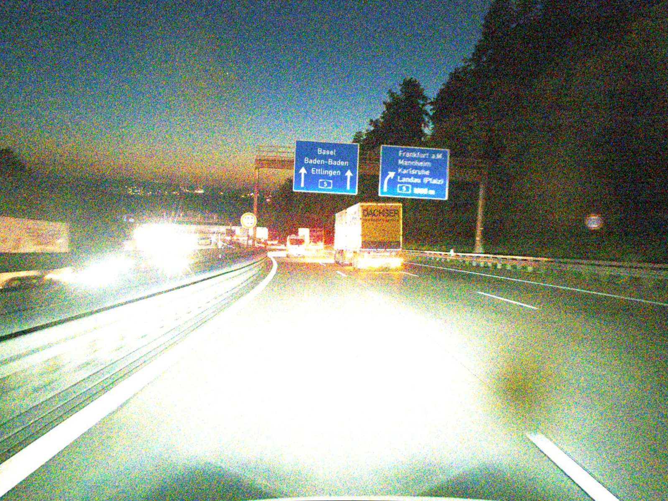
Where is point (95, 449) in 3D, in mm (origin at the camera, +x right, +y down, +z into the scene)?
(-1821, 1448, 5182)

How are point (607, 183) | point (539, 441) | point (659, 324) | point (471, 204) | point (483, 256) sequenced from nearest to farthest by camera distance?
1. point (539, 441)
2. point (659, 324)
3. point (607, 183)
4. point (483, 256)
5. point (471, 204)

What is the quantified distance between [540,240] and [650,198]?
12.8 meters

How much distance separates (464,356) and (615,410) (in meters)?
3.11

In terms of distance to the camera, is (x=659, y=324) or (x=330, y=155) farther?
(x=330, y=155)

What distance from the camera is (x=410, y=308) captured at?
16.8 metres

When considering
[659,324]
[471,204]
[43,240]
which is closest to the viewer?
[659,324]

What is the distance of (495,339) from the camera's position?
11.2 meters

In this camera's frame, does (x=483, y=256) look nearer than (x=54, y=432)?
No

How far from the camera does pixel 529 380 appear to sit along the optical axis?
7775 millimetres

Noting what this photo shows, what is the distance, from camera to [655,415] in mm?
6153

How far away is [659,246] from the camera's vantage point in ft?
103

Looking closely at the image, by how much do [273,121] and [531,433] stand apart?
5039cm

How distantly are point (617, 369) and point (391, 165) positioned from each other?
157 feet

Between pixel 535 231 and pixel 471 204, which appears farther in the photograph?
pixel 471 204

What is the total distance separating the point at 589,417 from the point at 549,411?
378mm

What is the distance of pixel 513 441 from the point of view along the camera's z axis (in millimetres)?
5379

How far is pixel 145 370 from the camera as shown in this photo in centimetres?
850

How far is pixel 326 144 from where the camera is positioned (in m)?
55.0

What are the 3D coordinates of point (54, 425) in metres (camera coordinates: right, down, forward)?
(-2.46, 1.47, 6.00)

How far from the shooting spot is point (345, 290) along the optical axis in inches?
926

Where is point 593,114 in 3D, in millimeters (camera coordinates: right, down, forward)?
(22254, -11116, 57445)

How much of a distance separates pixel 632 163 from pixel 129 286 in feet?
117
